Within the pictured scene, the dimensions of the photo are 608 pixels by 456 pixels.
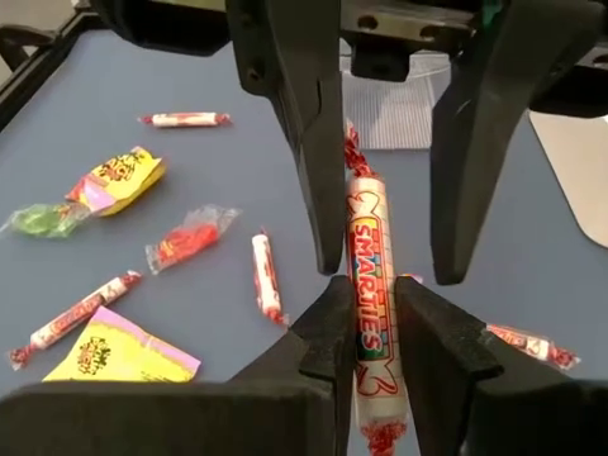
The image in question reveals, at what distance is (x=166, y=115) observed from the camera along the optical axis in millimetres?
426

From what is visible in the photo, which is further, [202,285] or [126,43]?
[126,43]

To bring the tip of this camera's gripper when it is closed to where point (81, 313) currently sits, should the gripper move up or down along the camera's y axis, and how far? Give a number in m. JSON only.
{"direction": "down", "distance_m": 0.038}

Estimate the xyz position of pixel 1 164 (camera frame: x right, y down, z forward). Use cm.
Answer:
(-28.9, -6.1, 41.7)

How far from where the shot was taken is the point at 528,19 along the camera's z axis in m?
0.098

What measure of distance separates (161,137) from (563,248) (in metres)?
0.371

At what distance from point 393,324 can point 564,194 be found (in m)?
0.297

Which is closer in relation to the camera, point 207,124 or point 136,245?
point 136,245

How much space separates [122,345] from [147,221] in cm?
11.3

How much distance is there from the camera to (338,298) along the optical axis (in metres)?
0.090

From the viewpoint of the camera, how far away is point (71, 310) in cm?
28.9

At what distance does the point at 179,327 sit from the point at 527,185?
0.963 ft

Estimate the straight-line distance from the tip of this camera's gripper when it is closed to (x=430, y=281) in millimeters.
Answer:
189

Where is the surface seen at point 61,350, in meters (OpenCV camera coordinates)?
(-0.159, 0.081, 0.281)

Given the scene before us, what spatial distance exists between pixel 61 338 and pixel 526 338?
303 millimetres

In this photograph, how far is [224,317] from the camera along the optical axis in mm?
284

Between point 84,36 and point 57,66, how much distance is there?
0.077 metres

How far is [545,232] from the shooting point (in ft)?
0.978

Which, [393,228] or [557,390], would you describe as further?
[393,228]

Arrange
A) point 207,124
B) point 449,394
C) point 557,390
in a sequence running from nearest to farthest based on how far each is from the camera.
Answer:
point 557,390
point 449,394
point 207,124

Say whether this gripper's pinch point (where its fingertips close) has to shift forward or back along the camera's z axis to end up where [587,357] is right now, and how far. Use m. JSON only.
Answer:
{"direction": "forward", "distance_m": 0.129}

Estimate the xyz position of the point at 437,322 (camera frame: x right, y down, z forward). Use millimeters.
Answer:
(25, 18, 75)

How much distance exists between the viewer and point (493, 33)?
10.4 centimetres

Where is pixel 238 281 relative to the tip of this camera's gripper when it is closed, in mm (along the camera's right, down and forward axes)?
(-66, 19, 193)

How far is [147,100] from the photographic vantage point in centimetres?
46.2

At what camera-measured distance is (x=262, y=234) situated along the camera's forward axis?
0.324 metres

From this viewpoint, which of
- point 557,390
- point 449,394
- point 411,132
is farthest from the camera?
point 411,132
